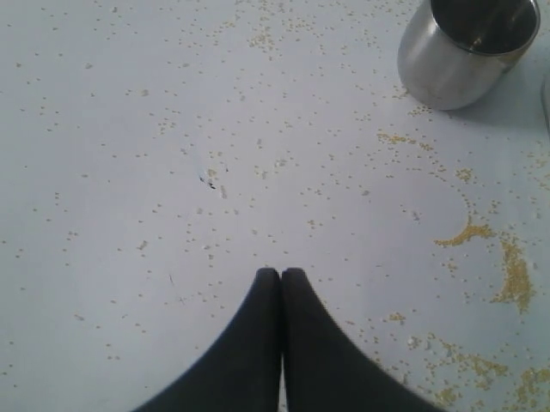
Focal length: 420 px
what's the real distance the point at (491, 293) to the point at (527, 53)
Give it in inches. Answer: 7.5 inches
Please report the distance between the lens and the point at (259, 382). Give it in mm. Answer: 66 millimetres
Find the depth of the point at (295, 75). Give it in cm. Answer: 32.4 centimetres
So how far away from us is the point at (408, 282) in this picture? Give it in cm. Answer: 27.6 centimetres
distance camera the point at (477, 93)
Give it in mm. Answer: 280 millimetres
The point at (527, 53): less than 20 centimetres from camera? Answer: nope
